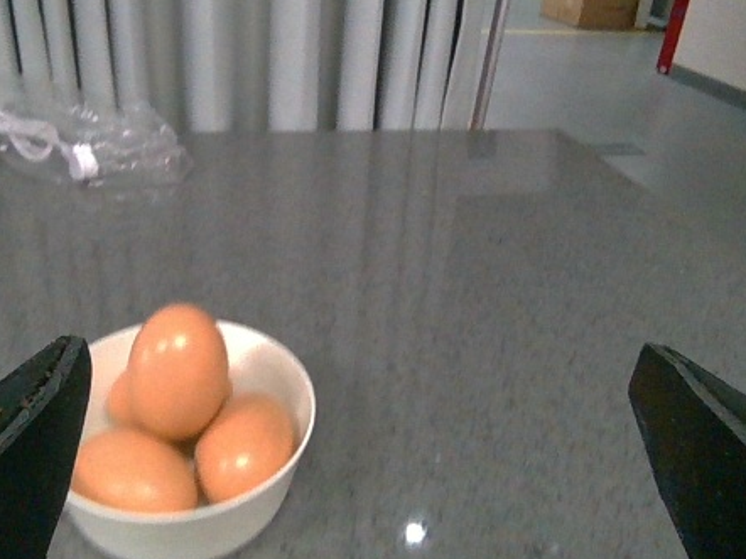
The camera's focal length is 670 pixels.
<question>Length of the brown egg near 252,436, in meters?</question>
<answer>0.049 metres</answer>
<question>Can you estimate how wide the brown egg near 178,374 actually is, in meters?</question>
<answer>0.042 metres</answer>
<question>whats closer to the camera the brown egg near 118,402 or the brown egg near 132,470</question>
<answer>The brown egg near 132,470</answer>
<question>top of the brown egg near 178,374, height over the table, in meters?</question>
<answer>0.085 metres</answer>
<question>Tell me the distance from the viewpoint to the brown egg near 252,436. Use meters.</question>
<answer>0.277 metres</answer>
